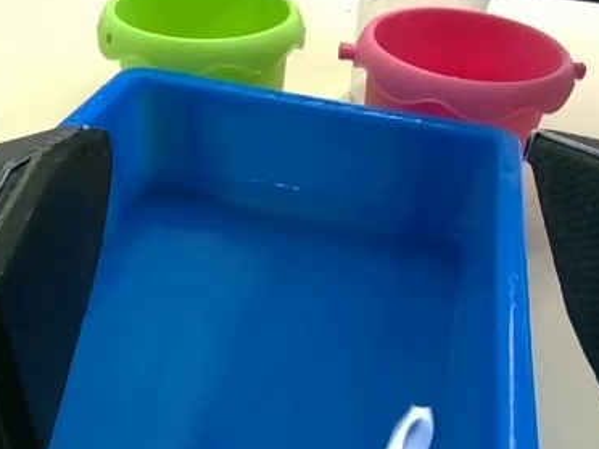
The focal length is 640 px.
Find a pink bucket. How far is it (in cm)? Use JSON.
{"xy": [445, 49], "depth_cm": 39.7}
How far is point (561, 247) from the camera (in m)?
0.090
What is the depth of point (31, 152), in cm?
7.6
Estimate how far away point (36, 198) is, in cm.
6.7
